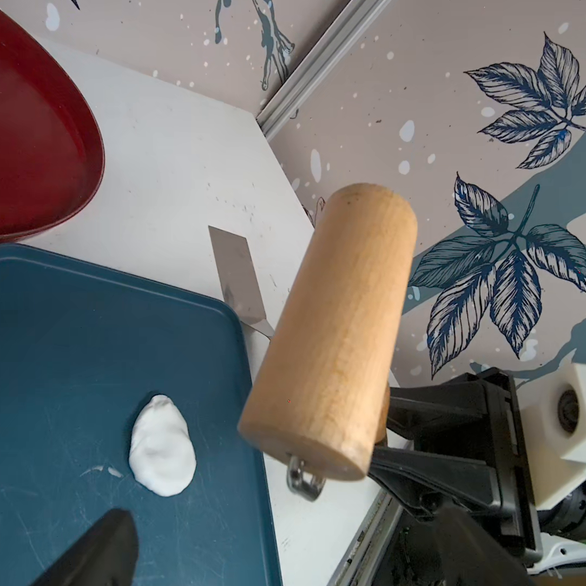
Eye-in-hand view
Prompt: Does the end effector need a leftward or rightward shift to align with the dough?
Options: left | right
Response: left

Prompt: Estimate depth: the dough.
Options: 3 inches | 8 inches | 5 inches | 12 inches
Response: 12 inches

